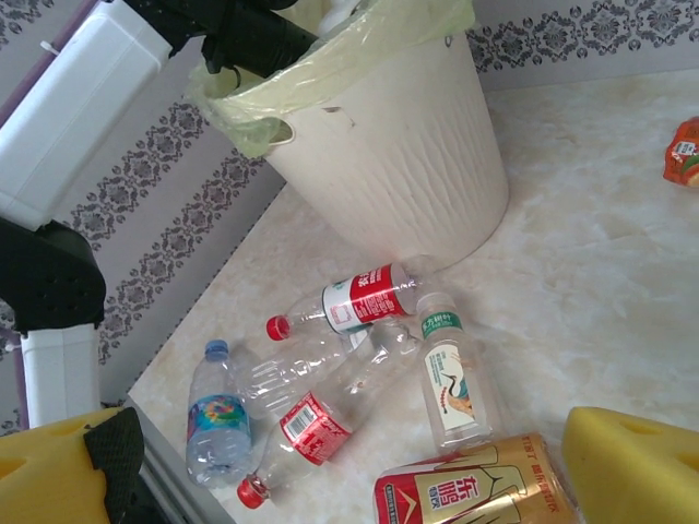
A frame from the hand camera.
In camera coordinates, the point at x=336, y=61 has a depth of 31.8 centimeters.
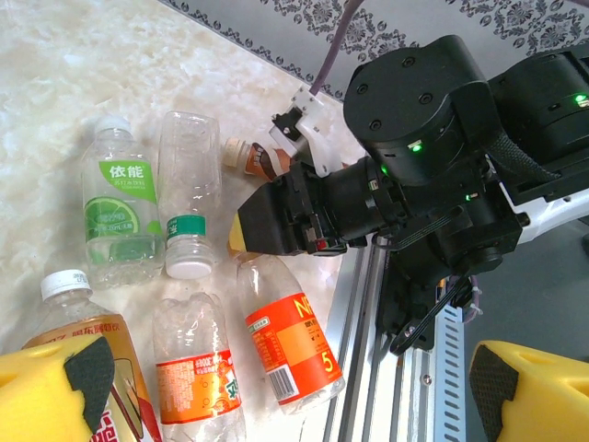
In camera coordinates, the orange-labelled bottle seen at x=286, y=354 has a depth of 28.4 centimeters.
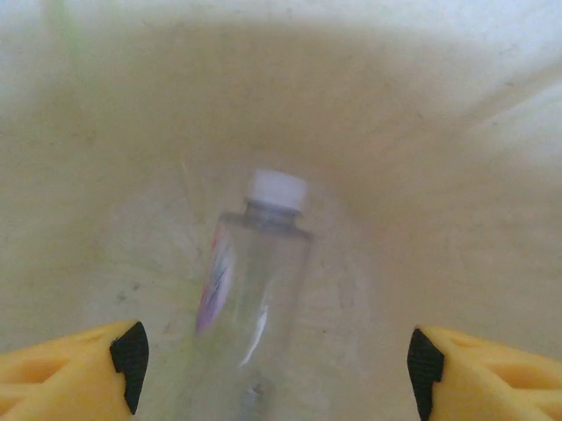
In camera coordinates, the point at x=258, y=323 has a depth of 24.3 centimeters.
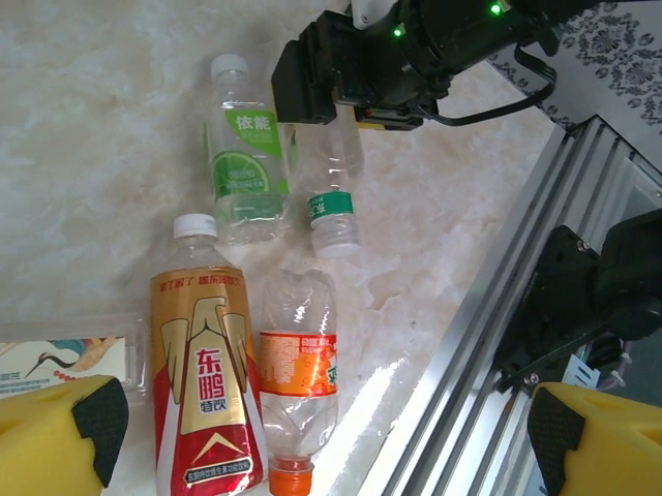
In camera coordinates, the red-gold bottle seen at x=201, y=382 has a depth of 24.0 centimeters.
